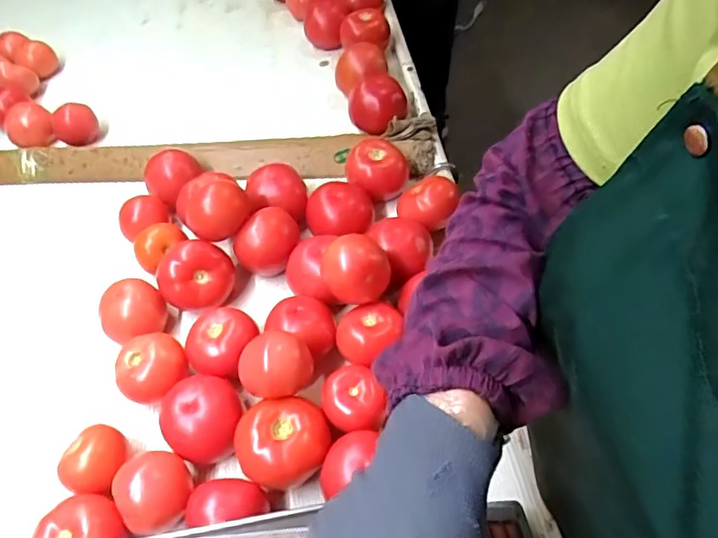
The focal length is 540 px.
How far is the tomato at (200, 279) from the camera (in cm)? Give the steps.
Edges: (155, 273), (236, 273)
True size ≈ 8.7 cm
Size in pixels = 236 - 155 = 81 px
Depth = focal length * true size / size in pixels = 540 * 8.7 / 81 = 58.0 cm
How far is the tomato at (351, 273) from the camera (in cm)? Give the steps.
Edges: (355, 233), (355, 304)
True size ≈ 7.0 cm
Size in pixels = 304 - 233 = 71 px
Depth = focal length * true size / size in pixels = 540 * 7.0 / 71 = 53.2 cm
